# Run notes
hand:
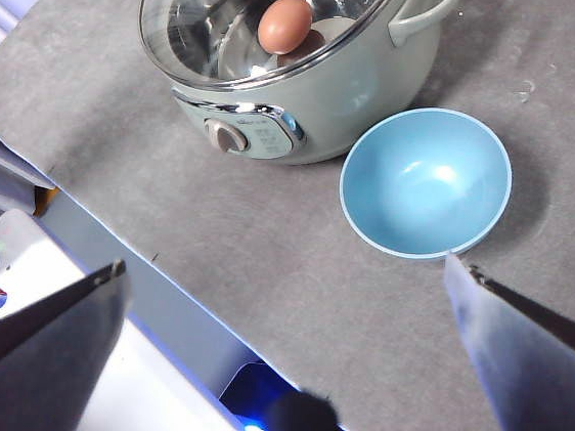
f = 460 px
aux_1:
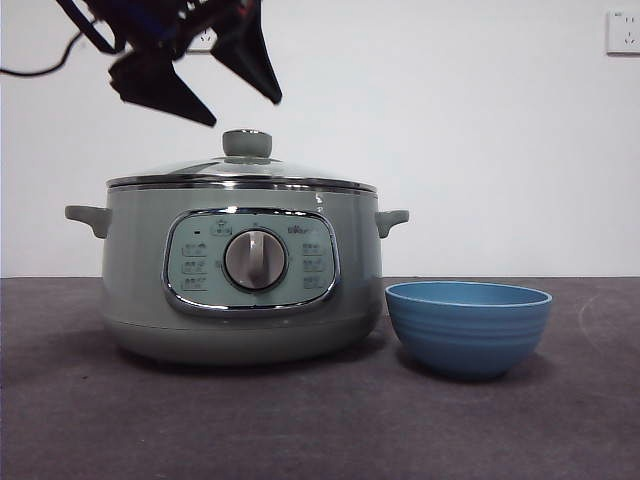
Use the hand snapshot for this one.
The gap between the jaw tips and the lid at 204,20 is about 0.383 m.
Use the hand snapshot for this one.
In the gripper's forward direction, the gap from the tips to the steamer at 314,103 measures 0.229 m.
